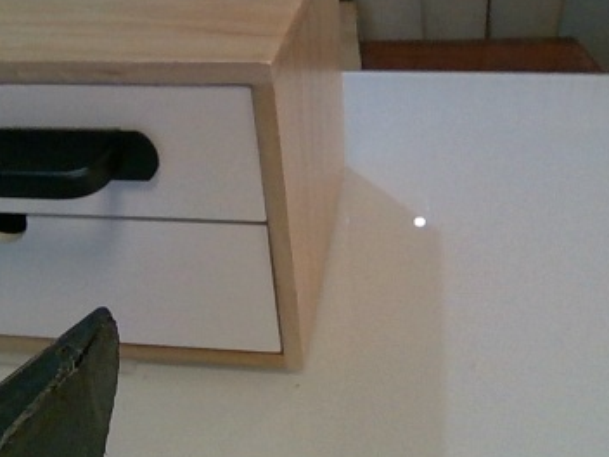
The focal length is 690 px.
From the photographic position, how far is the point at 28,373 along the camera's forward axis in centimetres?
8.6

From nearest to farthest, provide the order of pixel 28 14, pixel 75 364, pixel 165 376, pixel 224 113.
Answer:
pixel 75 364 → pixel 224 113 → pixel 28 14 → pixel 165 376

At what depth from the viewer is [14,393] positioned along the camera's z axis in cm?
8.2

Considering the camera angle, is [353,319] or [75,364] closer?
[75,364]

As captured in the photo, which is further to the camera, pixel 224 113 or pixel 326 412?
pixel 326 412

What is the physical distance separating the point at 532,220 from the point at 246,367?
277mm

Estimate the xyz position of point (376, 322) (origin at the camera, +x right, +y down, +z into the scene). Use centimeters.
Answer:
(5.1, 6.6, 48.9)

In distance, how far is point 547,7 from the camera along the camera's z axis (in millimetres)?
1111

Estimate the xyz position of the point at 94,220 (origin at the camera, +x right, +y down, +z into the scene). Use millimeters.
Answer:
(-116, -5, 391)

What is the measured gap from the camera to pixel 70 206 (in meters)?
0.386

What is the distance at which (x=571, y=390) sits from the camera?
0.435 meters

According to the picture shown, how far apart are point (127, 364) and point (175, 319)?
0.058 meters

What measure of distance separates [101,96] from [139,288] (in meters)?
0.125

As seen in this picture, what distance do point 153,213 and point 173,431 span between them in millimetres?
136

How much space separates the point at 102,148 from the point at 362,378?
0.218m

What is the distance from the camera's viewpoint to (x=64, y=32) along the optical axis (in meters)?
0.369

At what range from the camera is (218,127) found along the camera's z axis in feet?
1.124

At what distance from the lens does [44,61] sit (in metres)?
0.339

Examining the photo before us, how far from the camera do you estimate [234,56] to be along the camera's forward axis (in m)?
0.328

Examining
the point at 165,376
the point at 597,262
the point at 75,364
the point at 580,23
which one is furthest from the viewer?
the point at 580,23

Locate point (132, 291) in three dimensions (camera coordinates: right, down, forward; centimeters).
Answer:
(-10.2, 3.7, 42.0)

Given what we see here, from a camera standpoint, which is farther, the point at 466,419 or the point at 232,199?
the point at 466,419

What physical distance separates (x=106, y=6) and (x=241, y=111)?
0.130m
